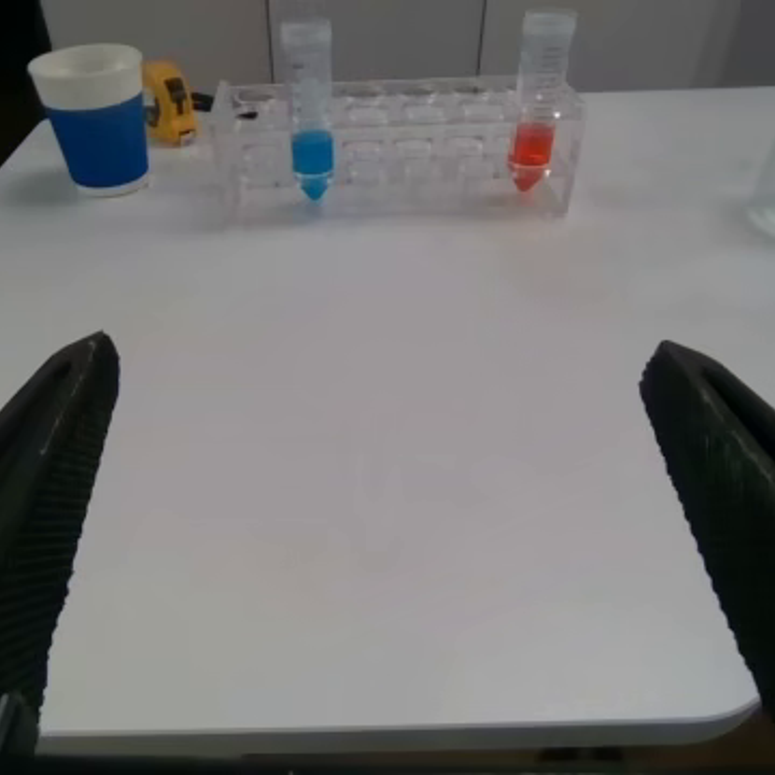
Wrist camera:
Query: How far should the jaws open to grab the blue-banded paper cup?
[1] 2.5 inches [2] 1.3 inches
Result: [1]
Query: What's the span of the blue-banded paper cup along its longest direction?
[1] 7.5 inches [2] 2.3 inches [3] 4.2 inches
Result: [3]
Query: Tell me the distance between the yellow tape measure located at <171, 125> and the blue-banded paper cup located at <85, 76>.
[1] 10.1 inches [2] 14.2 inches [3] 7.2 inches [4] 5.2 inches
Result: [4]
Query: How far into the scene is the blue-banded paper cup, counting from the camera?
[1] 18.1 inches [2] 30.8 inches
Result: [1]
